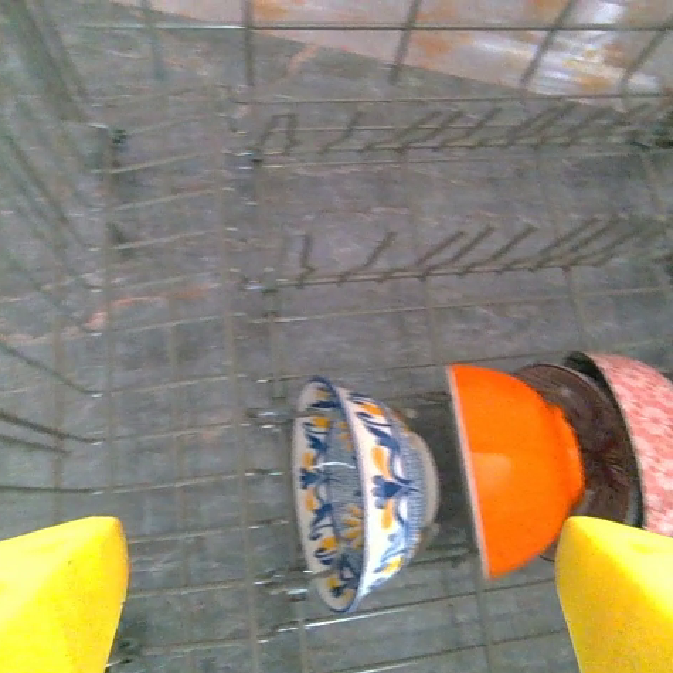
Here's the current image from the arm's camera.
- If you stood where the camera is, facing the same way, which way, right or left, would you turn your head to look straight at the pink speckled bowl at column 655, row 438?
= right
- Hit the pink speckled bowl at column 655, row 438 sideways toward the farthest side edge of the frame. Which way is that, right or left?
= left
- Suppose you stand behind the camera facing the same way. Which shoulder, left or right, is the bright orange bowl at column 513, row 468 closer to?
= right
